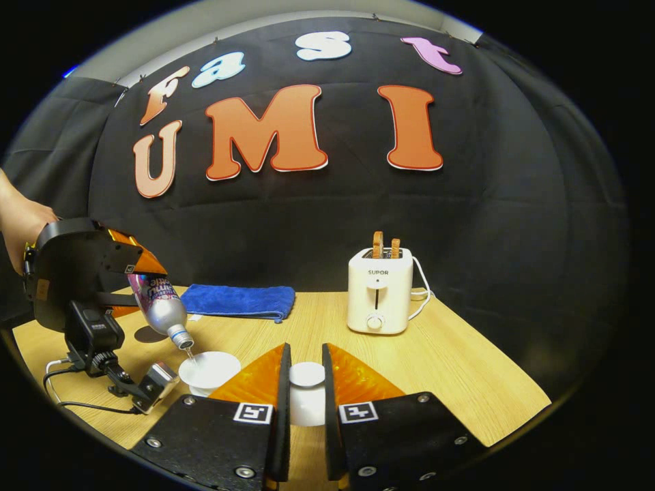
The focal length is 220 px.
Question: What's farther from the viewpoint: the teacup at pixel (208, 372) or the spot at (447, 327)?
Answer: spot at (447, 327)

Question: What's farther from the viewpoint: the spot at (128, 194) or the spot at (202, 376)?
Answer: spot at (128, 194)

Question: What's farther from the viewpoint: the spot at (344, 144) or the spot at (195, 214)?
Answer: spot at (195, 214)

